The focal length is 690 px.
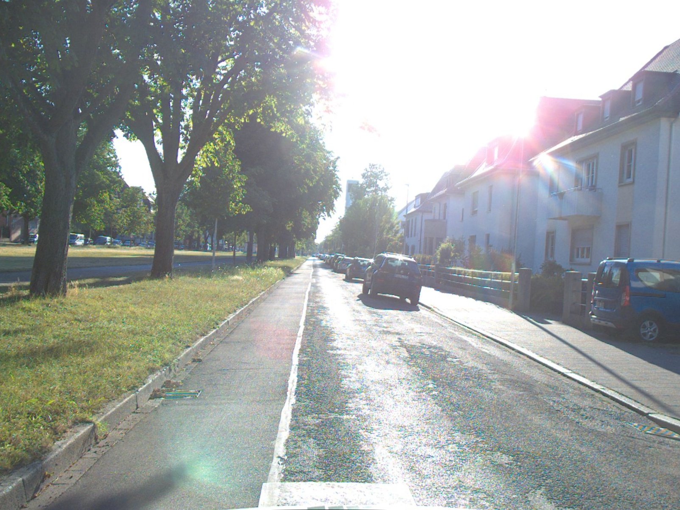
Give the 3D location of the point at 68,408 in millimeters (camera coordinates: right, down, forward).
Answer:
(-2355, 1271, 5910)

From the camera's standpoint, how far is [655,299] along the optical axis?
1535cm

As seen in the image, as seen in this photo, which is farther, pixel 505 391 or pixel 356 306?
pixel 356 306

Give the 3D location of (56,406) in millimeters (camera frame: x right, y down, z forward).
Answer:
(-2459, 1250, 5915)

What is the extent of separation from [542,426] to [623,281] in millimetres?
10011

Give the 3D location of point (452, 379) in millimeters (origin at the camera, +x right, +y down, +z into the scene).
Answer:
(1519, 1607, 9328)

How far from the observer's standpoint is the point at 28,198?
59241mm

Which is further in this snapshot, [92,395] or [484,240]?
[484,240]

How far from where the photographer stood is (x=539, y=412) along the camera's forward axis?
7753 millimetres

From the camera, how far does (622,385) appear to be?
10367mm

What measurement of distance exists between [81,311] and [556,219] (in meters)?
25.6

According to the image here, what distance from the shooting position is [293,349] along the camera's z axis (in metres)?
11.5

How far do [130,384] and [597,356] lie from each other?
9.31 metres

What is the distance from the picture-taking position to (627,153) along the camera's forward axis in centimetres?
2751

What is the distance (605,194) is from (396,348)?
20.0m

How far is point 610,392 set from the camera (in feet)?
32.4

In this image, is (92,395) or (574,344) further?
(574,344)

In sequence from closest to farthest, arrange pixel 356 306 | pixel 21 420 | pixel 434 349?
pixel 21 420
pixel 434 349
pixel 356 306

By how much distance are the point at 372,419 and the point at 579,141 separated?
26.8 metres

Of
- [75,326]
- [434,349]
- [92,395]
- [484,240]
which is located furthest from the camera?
[484,240]

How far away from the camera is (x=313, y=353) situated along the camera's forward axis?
1109cm

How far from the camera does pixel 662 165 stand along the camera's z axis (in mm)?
24580

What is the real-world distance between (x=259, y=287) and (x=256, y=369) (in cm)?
1737
